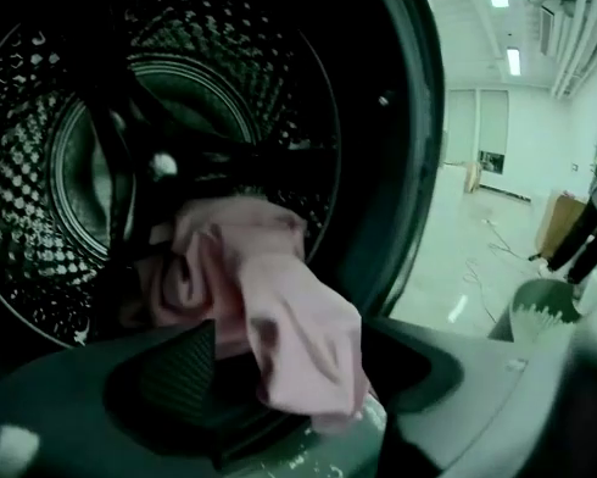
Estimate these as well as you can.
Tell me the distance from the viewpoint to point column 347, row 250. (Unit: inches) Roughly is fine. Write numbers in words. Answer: Eight inches
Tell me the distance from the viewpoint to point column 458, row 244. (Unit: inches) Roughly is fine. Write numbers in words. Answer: Fifty-four inches
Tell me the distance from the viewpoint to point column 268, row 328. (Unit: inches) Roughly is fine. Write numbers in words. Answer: Five inches
